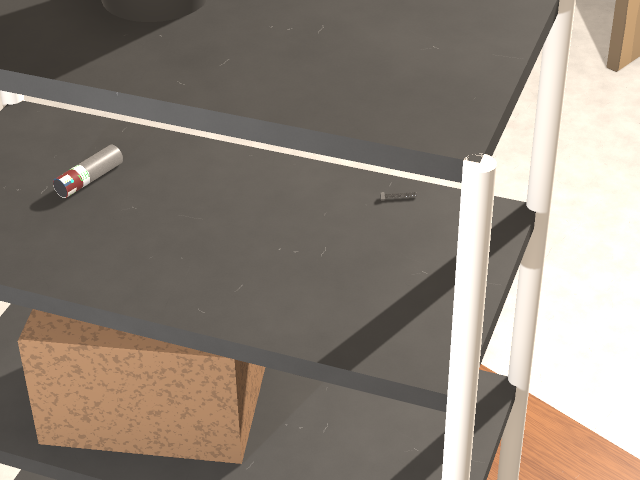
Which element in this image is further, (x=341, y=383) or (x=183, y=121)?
(x=341, y=383)

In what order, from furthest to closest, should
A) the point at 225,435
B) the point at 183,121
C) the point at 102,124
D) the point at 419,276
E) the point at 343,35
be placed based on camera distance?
the point at 102,124, the point at 225,435, the point at 419,276, the point at 343,35, the point at 183,121

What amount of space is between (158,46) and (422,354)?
0.734 ft

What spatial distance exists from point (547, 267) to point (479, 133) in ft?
7.744

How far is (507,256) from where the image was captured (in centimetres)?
82.3

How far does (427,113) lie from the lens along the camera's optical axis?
26.18 inches

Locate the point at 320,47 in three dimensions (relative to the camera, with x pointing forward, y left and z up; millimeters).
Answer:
(716, 0, 102)

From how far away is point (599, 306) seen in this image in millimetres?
2866

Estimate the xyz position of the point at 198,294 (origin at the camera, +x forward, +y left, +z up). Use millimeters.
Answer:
(798, 72, -32)

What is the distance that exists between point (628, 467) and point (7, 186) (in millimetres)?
719

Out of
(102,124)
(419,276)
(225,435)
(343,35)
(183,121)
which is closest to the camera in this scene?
(183,121)

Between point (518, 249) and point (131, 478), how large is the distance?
0.297 metres

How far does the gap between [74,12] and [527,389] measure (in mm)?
423

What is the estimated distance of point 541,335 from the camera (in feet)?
9.177

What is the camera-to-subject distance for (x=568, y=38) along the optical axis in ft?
2.562

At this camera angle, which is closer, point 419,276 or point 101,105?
point 101,105

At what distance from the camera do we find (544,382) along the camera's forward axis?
2.689 m

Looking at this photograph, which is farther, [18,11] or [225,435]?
[225,435]

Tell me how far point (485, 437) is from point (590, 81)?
278.0cm

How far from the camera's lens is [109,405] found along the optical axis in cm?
88.1

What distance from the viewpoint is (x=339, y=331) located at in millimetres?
771

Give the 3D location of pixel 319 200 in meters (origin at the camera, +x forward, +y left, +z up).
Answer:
(0.869, 0.000, 0.026)

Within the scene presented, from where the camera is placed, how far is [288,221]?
2.796 feet
